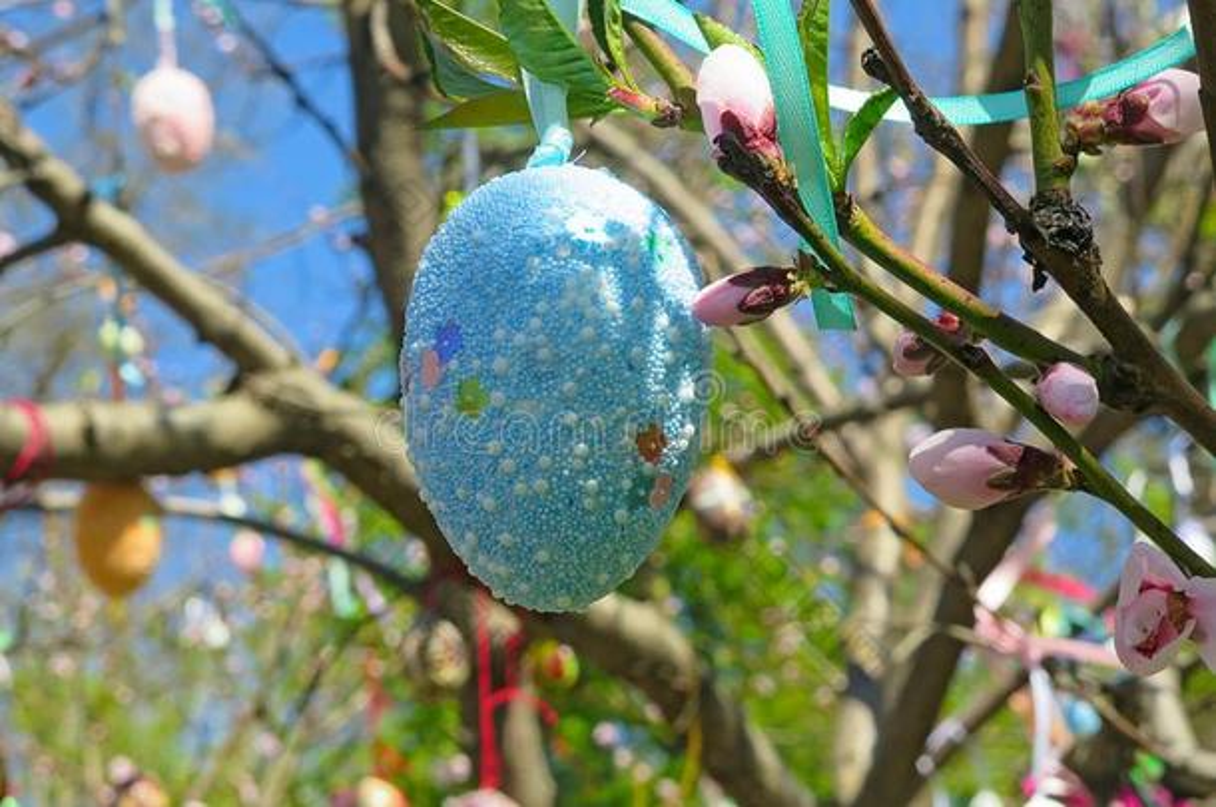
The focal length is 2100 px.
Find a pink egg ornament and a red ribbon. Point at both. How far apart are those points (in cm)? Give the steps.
Pink egg ornament: at (174, 118), depth ≈ 117.3 cm
Red ribbon: at (485, 698), depth ≈ 110.0 cm
Difference across the image ≈ 36.1 cm
Depth difference = 117.3 - 110.0 = 7.3 cm
Straight-line distance = sqrt(difference across the image^2 + depth difference^2) = sqrt(36.1^2 + 7.3^2) = 36.8 cm
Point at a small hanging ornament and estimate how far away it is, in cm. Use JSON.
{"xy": [118, 537], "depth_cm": 108.8}
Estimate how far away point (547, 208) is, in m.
0.573
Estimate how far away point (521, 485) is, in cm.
56.6
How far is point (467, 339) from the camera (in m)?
0.571
